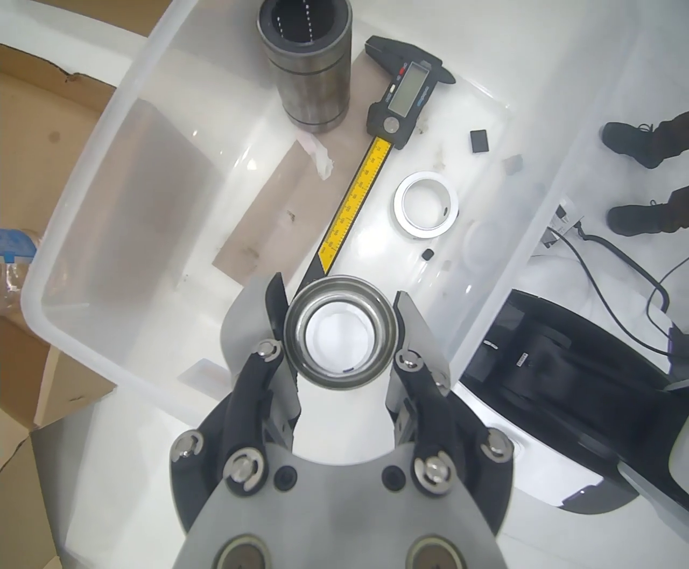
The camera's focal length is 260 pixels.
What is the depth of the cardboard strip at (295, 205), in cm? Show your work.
Actual size ~ 20.1 cm
Endpoints: (242, 284), (385, 73)
Size in the image = sqrt((385 - 242)**2 + (284 - 73)**2) = 255 px
Distance = focal length * actual size / size in the image = 260 * 20.1 / 255 = 20.5 cm
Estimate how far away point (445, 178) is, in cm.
20.1
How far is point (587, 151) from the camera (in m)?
0.867
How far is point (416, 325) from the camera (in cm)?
11.2
